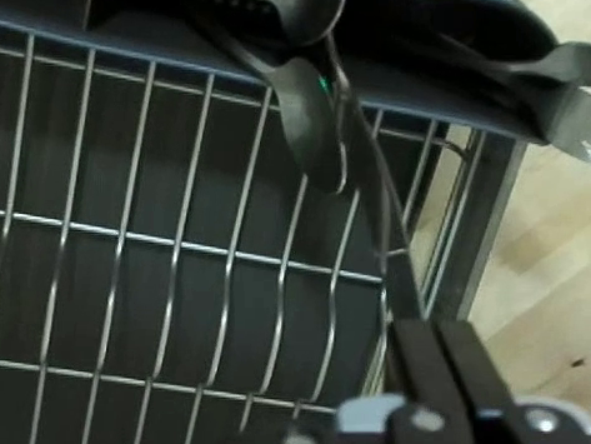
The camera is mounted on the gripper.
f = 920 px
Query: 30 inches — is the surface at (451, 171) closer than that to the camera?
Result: Yes
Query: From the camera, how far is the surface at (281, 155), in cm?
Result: 49.5
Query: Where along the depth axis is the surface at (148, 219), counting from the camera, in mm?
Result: 497
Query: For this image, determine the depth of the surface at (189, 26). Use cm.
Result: 40.3
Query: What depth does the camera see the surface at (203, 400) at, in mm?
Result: 538
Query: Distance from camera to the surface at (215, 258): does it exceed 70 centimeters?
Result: No
